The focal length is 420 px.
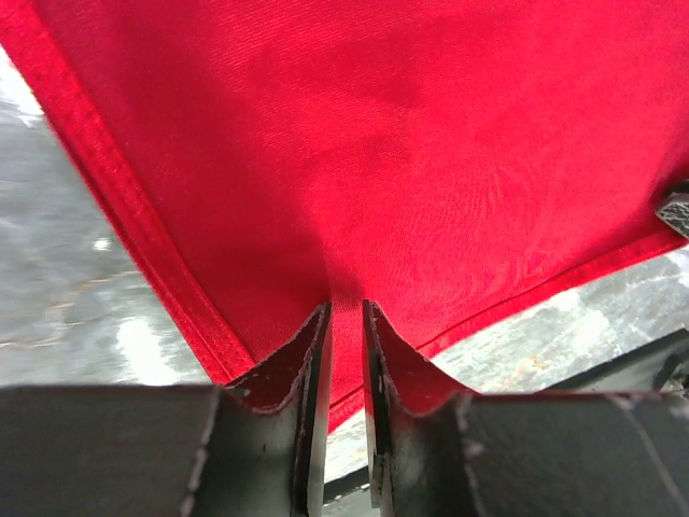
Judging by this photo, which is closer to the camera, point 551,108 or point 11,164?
point 11,164

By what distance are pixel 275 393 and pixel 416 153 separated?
89 mm

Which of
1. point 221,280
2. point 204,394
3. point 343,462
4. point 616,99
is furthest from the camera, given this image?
point 343,462

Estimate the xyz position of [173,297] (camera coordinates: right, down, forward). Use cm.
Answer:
(-5.2, 1.1, 12.3)

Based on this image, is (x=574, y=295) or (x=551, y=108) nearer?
(x=551, y=108)

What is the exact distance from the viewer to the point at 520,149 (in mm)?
150

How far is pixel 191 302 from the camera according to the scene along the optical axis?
0.415 ft

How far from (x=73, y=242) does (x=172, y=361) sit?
0.051 m

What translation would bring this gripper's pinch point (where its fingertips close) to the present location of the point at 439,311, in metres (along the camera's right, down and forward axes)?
(0.040, 0.003, 0.032)

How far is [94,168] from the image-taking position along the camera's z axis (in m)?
0.096

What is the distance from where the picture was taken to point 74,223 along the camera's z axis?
0.102 meters

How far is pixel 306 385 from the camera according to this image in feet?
0.264

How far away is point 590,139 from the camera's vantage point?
0.531 ft

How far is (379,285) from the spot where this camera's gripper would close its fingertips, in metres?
0.017

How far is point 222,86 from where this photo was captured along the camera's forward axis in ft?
0.325

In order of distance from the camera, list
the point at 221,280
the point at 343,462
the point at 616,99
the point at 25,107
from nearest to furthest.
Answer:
the point at 25,107 → the point at 221,280 → the point at 616,99 → the point at 343,462

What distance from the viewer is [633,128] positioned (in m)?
0.168

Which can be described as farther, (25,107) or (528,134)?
(528,134)

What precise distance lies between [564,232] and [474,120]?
8.2 cm

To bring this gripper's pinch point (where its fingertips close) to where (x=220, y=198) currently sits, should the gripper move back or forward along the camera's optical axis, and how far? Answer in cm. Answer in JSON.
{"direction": "back", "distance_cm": 3.5}

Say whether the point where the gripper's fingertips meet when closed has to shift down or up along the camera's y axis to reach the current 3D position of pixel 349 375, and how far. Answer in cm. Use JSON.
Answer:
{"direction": "down", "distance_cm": 3.0}

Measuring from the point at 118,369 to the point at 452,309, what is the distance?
129mm

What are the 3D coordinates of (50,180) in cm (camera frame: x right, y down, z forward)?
(-6.8, -1.8, 9.5)

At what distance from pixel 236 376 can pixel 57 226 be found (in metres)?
0.075

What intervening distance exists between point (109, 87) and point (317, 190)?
0.187ft

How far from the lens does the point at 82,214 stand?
0.101 metres

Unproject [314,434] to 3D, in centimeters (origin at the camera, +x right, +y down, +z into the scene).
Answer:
(-0.7, 3.3, 7.9)
